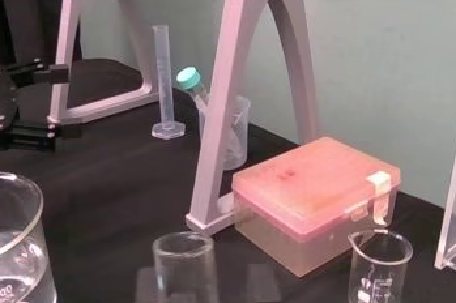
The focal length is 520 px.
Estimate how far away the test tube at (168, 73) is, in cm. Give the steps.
Real span ≈ 13.4 cm
Edge pixels: (168, 28), (168, 139)
Apparent span = 139 - 28 = 111 px
Depth = focal length · real span / apparent span = 520 · 13.4 / 111 = 62.8 cm
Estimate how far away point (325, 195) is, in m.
0.400
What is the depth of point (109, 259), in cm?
42.8
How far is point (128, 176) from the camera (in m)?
0.545
